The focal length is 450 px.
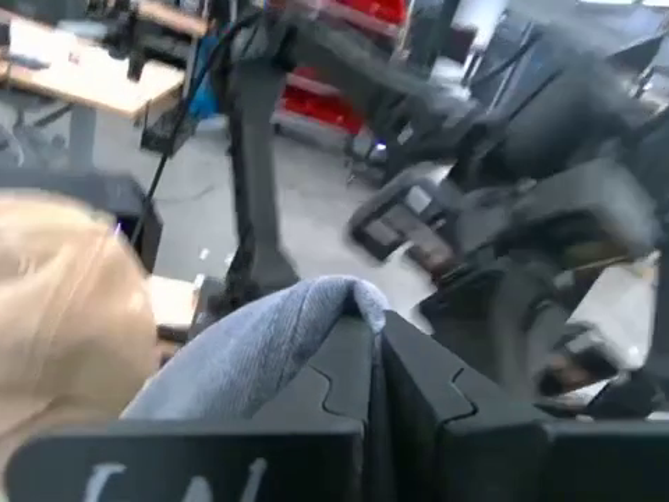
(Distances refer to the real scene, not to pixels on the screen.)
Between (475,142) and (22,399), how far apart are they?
31.6 cm

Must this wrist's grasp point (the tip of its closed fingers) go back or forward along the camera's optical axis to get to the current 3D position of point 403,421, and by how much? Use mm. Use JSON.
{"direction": "back", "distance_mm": 31}

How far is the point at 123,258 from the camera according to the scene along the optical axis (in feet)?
0.92

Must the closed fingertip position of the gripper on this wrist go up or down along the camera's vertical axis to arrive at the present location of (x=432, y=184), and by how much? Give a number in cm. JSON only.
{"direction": "up", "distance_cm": 5.2}

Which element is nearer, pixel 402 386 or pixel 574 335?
pixel 402 386

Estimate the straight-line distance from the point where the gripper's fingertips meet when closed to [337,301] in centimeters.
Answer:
1.2

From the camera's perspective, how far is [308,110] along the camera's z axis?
412.7cm

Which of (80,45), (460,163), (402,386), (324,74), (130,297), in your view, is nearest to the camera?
(402,386)

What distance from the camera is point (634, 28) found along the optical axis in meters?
4.35

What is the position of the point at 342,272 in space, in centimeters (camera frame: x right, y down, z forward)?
(4.5, 12.9, 268.5)

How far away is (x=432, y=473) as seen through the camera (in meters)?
0.06

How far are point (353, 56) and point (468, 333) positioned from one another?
0.26 m

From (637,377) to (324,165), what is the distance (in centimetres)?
365.6

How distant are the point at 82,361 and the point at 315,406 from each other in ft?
0.76

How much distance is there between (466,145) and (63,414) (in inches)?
12.05

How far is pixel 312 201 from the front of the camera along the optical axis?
11.105 ft

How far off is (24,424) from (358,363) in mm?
260

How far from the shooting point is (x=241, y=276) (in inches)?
19.38

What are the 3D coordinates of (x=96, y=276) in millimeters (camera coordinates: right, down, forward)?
(-135, 15, 255)

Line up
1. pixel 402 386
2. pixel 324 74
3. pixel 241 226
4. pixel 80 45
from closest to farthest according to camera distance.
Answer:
pixel 402 386, pixel 324 74, pixel 241 226, pixel 80 45

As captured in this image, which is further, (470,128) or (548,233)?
(470,128)

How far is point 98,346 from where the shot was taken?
24.6 centimetres

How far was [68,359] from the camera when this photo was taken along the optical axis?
0.793ft

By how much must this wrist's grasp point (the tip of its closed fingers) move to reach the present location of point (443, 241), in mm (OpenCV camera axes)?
(48, -25, 129)

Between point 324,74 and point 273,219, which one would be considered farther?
point 273,219

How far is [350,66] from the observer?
0.37m

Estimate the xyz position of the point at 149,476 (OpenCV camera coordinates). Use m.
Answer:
(-0.014, 0.018, 0.035)
